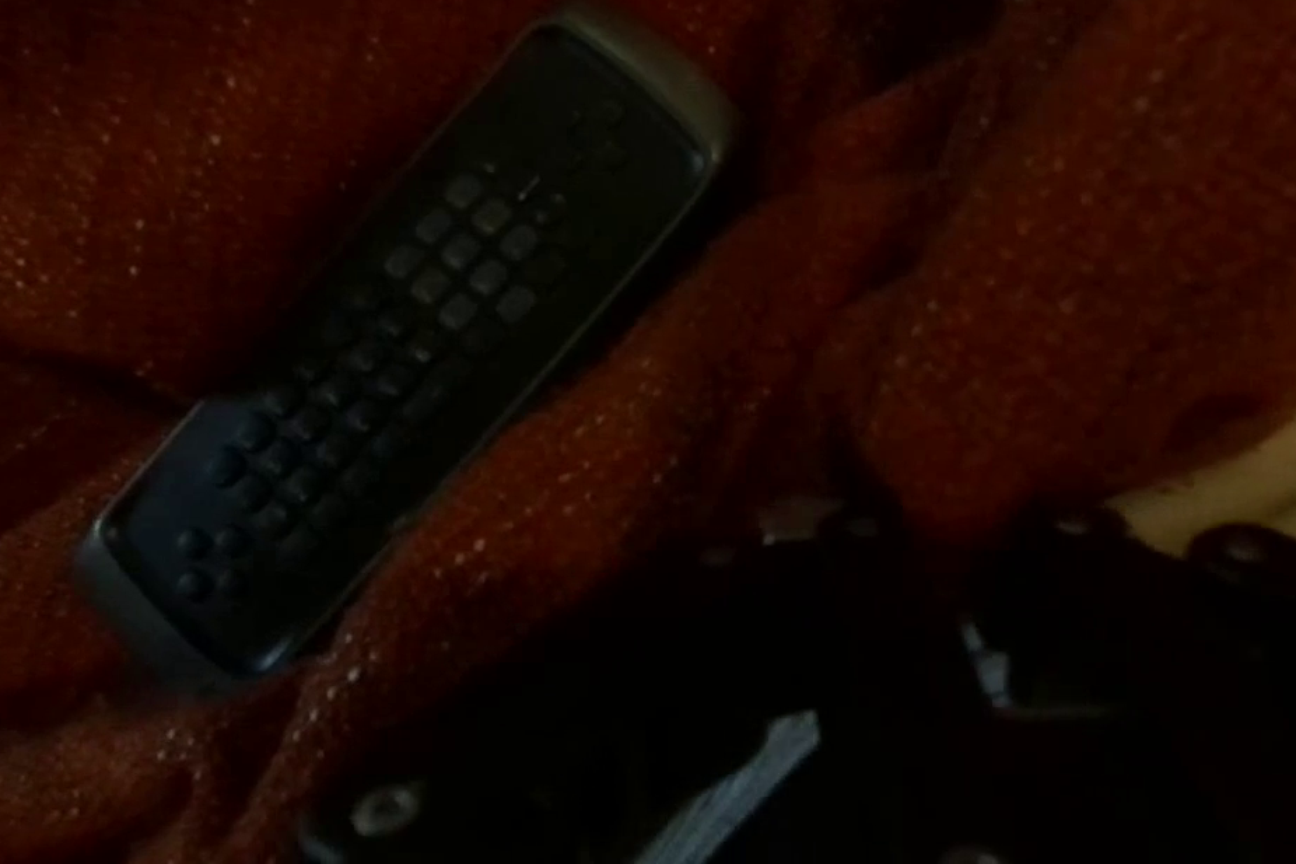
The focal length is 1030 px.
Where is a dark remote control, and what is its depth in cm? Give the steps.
Pixel: (552, 186)
Edge pixels: (139, 654), (678, 54)
Span in the image = sqrt((678 - 139)**2 + (654 - 54)**2) = 807 px
True span ~ 15.2 cm
Depth = focal length * true span / span in the image = 1030 * 15.2 / 807 = 19.4 cm
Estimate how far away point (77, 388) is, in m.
0.206
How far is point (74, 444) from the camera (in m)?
0.210
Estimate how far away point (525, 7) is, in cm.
19.9
